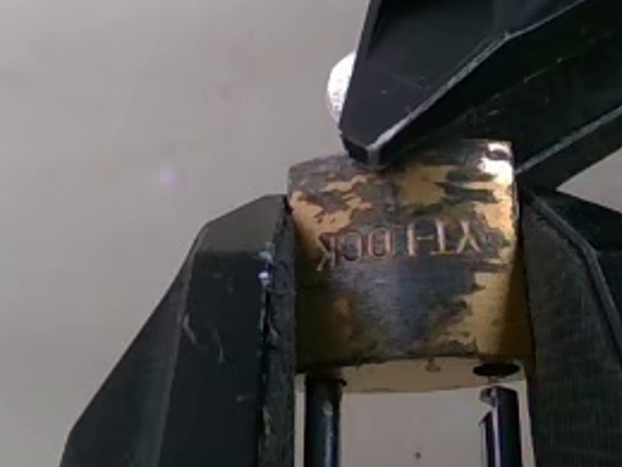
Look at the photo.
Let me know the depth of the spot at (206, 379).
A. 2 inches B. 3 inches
B
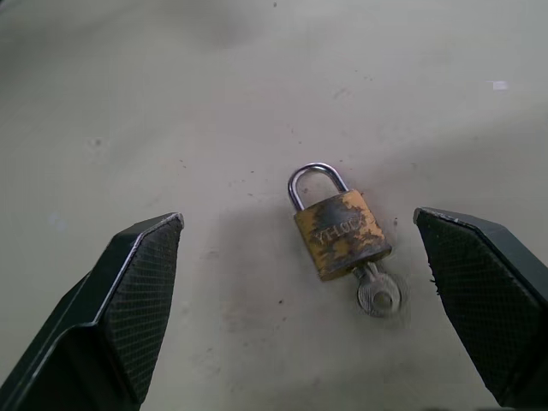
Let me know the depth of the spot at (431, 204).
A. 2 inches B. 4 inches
B
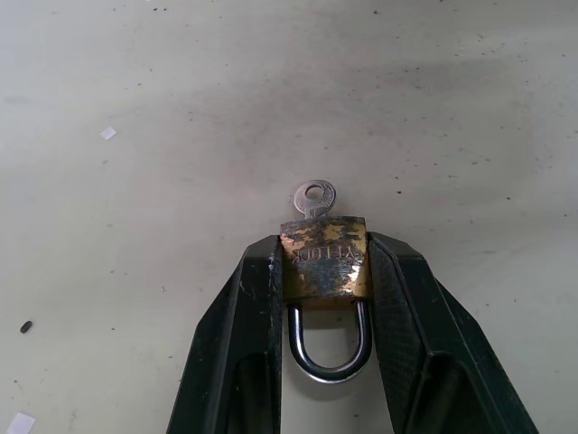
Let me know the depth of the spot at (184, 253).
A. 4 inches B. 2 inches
A
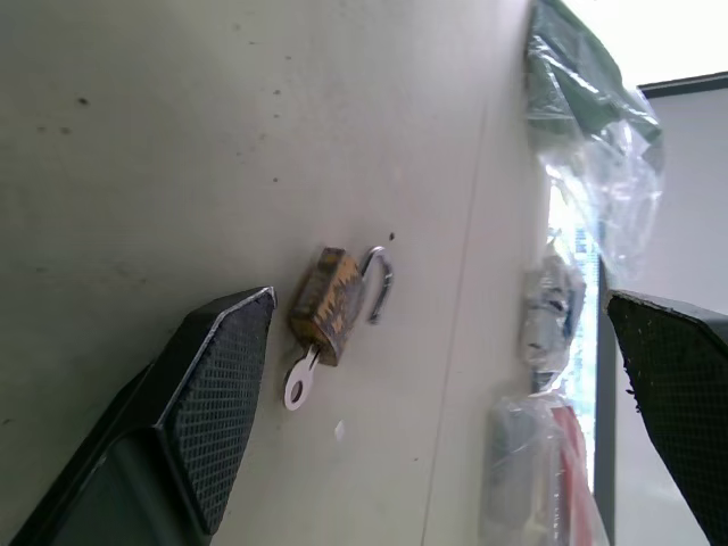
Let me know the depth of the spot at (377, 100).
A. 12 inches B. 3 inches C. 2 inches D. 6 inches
D
